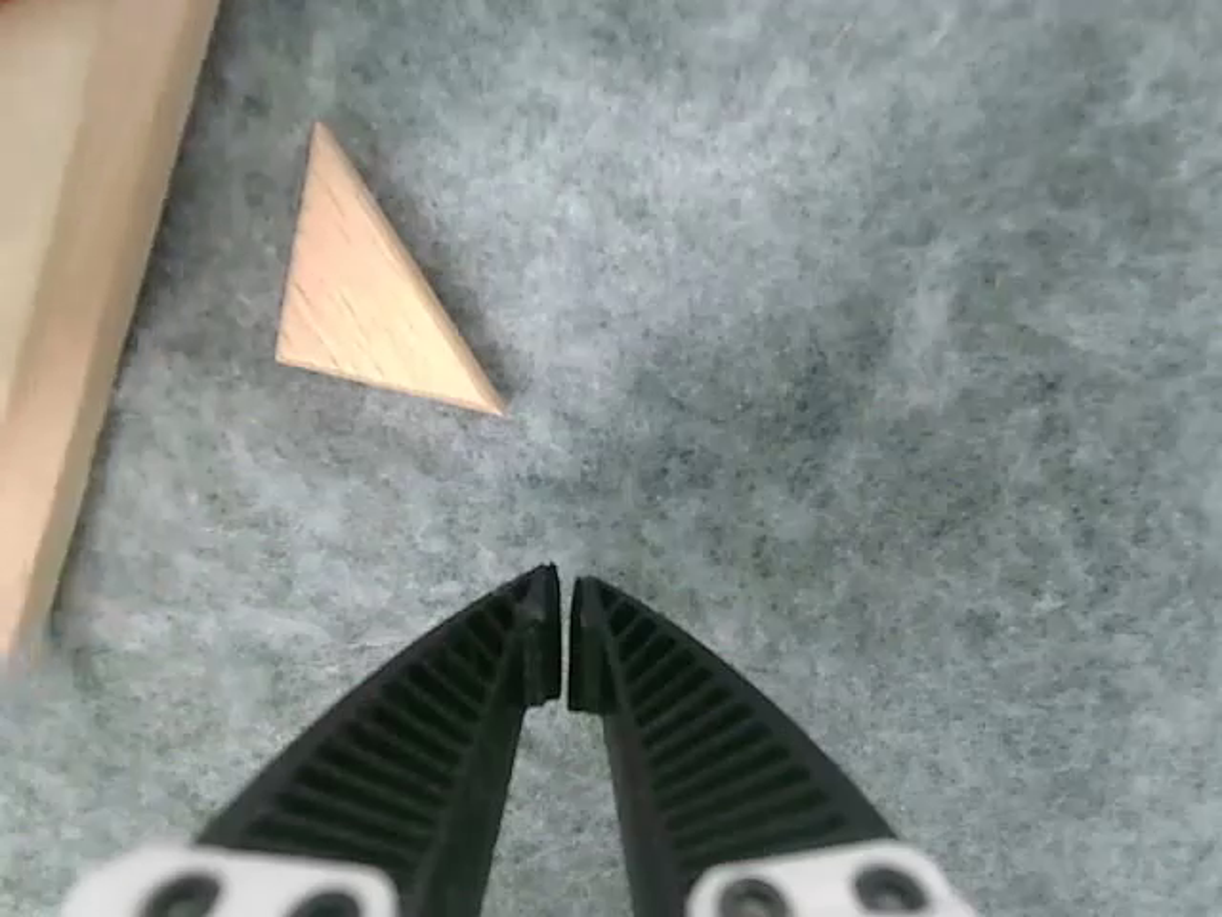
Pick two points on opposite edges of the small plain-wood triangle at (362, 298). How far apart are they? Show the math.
Actual size ≈ 2.5 cm
Endpoints: (276, 353), (416, 264)
Apparent size = sqrt((416 - 276)^2 + (353 - 264)^2) = 166 px
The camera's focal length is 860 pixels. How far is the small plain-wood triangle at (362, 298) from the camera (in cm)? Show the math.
Depth = focal length * actual size / apparent size = 860 * 2.5 / 166 = 13.0 cm
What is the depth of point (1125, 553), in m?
0.141
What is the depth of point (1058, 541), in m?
0.141
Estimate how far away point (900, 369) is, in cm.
13.6
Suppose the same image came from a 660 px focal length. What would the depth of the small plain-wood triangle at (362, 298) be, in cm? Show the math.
Depth = focal length * actual size / apparent size = 660 * 2.5 / 166 = 9.9 cm
